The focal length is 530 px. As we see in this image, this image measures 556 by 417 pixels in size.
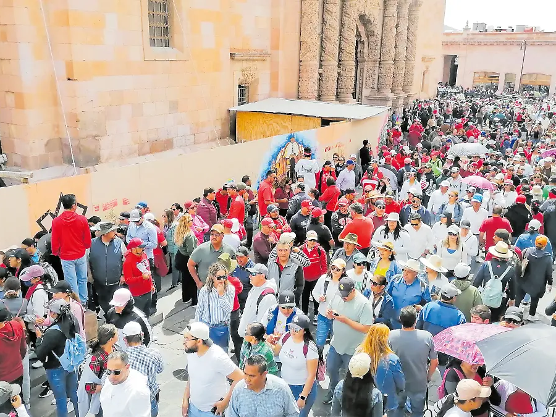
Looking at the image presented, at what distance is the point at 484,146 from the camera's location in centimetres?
1590

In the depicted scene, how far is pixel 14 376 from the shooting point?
4934mm

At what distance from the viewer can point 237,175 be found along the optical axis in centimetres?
1205

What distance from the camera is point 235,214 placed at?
8.97 metres

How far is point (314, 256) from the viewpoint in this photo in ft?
22.5

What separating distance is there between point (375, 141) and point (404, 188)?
7963 mm

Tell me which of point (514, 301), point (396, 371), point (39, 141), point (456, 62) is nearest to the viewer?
point (396, 371)

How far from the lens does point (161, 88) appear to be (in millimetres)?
13943

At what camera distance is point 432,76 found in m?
35.2

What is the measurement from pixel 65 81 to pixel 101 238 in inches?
246

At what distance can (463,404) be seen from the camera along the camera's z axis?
3827mm

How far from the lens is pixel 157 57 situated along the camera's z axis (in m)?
13.6

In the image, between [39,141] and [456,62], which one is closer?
[39,141]

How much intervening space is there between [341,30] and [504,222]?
16664mm

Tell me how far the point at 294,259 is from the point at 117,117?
26.4ft

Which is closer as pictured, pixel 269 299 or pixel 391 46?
pixel 269 299

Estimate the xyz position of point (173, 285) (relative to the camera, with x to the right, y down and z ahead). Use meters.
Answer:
(-1.73, 1.28, 8.75)

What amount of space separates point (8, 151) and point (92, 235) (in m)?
5.19

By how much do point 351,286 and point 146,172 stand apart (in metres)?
5.68

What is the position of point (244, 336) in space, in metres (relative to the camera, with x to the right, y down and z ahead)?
(-0.33, 1.26, 5.18)

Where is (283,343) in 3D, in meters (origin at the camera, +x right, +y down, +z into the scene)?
(0.05, 1.23, 4.80)

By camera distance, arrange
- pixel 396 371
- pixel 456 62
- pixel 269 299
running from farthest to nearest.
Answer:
pixel 456 62 > pixel 269 299 > pixel 396 371

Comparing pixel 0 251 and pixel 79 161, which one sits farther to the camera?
pixel 79 161
